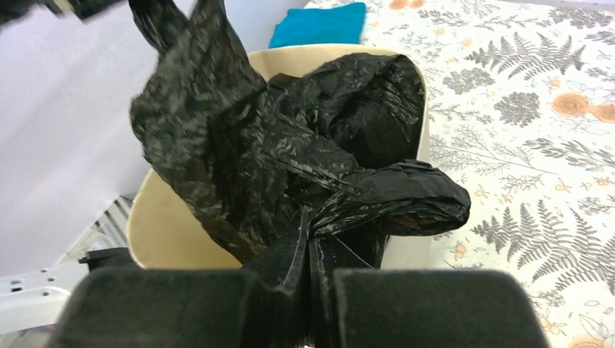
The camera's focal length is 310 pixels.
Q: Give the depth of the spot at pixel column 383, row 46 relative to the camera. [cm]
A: That's 60.6 centimeters.
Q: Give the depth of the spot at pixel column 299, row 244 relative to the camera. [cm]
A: That's 9.9 centimeters.
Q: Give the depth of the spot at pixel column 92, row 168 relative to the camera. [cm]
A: That's 63.1 centimeters.
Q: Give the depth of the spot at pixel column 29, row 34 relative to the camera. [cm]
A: That's 48.4 centimeters.
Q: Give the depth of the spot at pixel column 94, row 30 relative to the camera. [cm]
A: That's 53.7 centimeters.
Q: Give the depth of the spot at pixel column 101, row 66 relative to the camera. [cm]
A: That's 56.7 centimeters.
